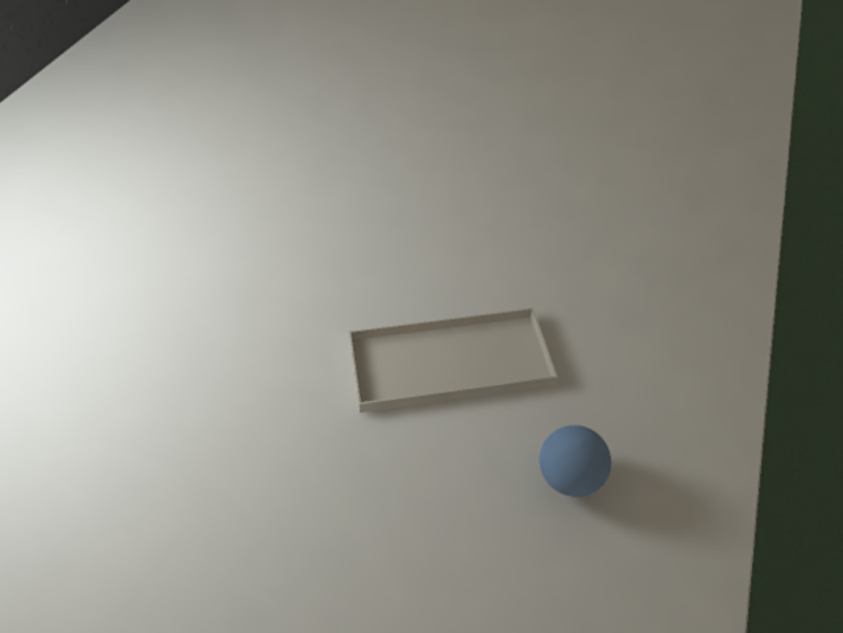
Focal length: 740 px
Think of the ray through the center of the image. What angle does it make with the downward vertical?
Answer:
40 deg
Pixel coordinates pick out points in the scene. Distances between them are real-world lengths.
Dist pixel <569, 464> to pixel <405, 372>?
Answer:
0.208 metres
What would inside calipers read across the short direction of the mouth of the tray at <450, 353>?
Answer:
0.091 metres
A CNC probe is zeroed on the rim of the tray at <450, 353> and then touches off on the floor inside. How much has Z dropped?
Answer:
0.014 metres
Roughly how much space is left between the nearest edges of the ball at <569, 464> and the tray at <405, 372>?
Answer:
0.073 metres
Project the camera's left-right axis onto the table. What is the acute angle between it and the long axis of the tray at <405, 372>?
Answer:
10 deg
